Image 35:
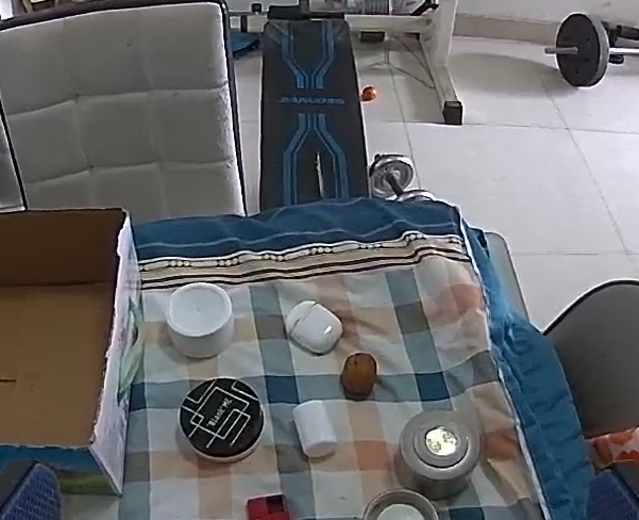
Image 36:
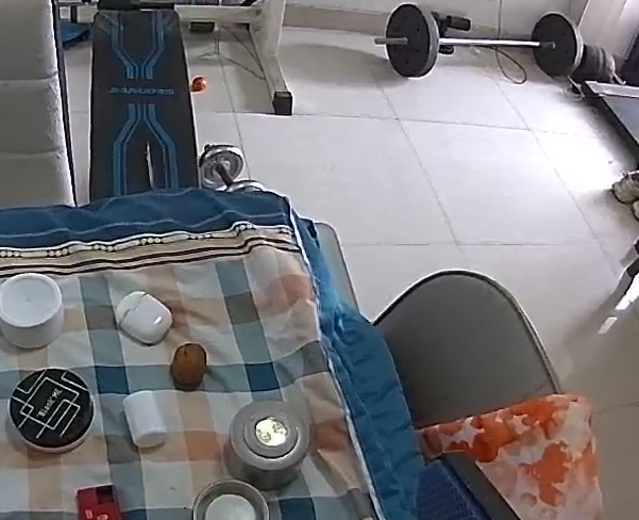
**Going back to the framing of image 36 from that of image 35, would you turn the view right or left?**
right

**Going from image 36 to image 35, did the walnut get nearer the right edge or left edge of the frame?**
right edge

